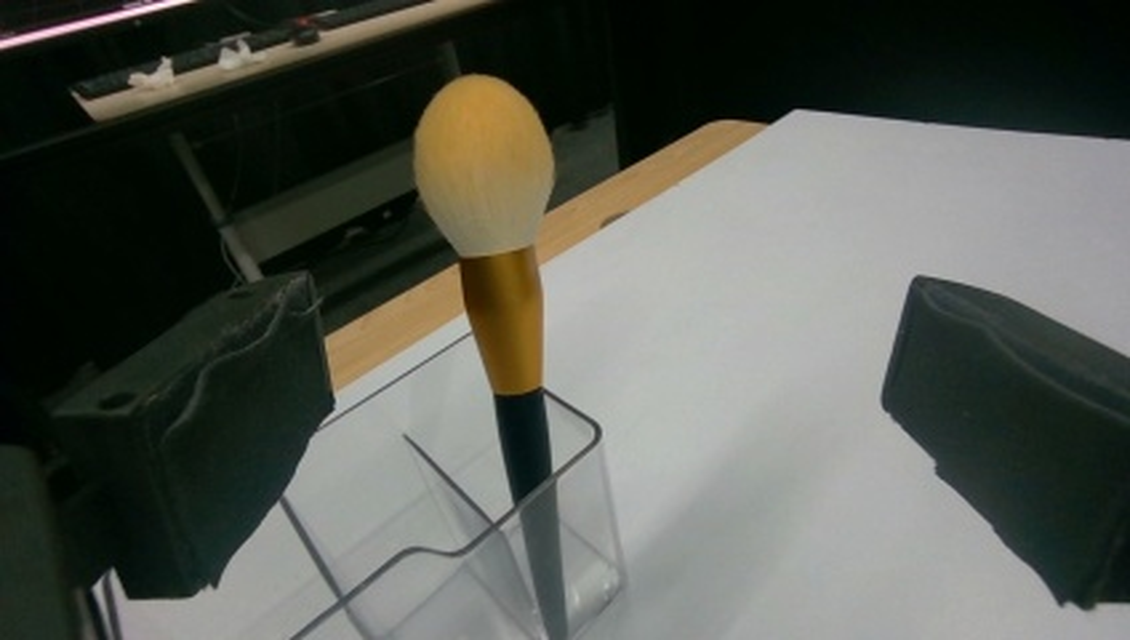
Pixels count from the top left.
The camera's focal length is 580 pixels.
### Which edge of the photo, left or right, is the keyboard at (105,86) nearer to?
left

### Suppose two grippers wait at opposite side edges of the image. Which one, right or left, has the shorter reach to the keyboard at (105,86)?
left

